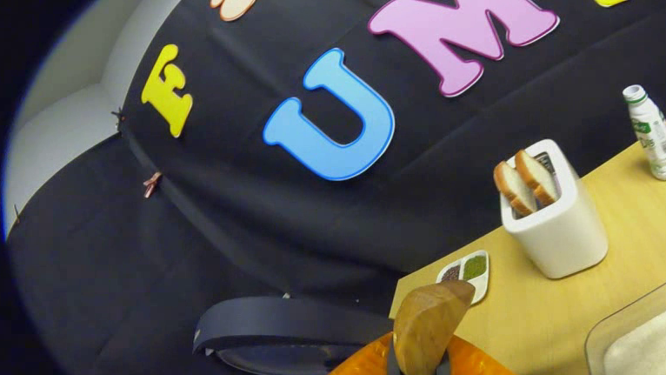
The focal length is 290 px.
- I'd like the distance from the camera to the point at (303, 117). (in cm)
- Somewhere near 72.1 cm.
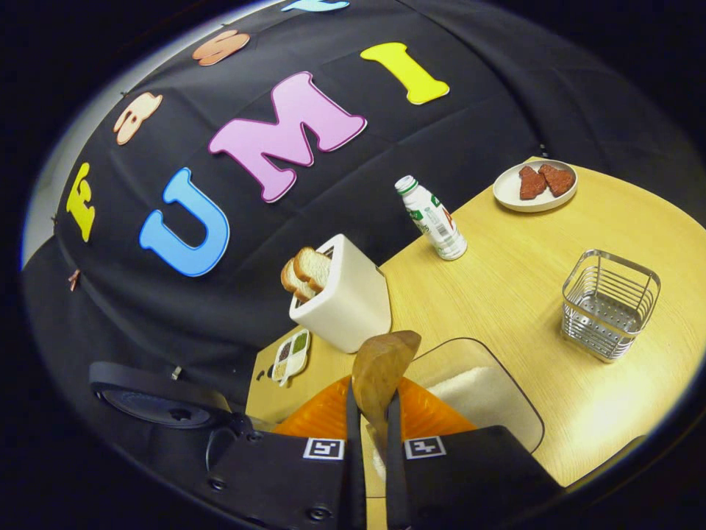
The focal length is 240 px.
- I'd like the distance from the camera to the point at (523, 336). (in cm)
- Somewhere near 23.3 cm.
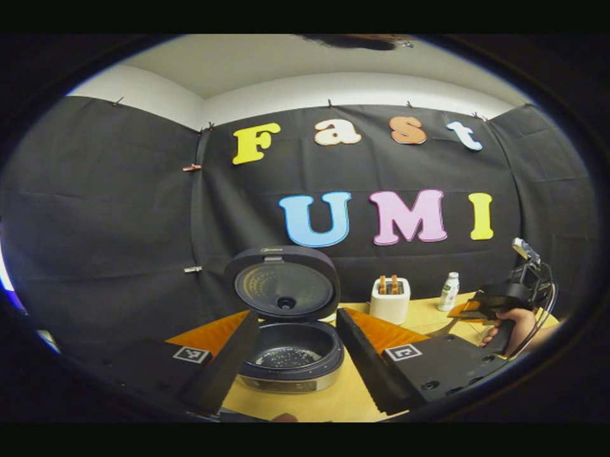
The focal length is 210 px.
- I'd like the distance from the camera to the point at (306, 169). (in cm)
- Somewhere near 95.5 cm.
